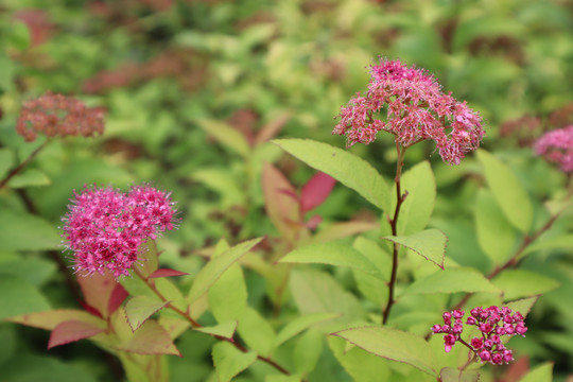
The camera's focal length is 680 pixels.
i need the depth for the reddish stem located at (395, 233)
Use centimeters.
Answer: 27.5 cm
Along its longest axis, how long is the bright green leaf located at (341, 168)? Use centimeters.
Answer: 5.1 cm
